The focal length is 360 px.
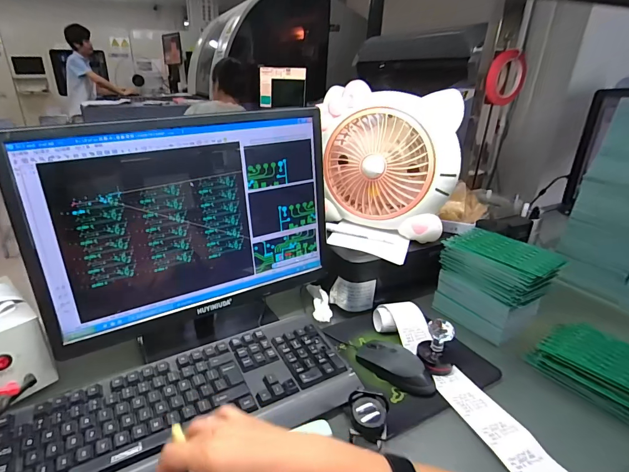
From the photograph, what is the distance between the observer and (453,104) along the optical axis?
58.9 centimetres

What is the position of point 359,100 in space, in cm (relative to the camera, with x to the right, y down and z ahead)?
(7.5, -23.3, 63.1)

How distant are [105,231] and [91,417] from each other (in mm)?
224

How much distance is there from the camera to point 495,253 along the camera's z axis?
598mm

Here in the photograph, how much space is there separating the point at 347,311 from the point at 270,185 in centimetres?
27.1

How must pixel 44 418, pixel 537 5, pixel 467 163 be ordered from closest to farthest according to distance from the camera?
pixel 44 418, pixel 467 163, pixel 537 5

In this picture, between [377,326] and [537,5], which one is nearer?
[377,326]

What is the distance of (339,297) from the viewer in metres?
0.651

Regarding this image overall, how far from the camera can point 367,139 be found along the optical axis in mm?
670

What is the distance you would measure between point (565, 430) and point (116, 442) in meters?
0.610

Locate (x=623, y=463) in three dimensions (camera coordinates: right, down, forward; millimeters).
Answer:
(399, 296, 515)

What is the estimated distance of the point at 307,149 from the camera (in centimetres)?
58.2

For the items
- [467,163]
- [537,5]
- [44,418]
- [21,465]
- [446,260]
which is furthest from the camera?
[537,5]

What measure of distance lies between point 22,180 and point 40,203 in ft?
0.100

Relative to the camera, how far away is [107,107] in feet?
7.703

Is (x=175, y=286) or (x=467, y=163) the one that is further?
(x=467, y=163)

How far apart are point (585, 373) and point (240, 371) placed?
1.525 ft

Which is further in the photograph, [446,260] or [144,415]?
[446,260]

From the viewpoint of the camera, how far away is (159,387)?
0.440m

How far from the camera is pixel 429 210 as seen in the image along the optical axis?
63.9 centimetres

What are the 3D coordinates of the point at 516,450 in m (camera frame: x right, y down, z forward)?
(0.228, 0.244, 0.438)

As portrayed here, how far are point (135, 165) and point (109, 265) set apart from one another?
0.597 m

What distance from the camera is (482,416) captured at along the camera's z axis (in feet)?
1.577
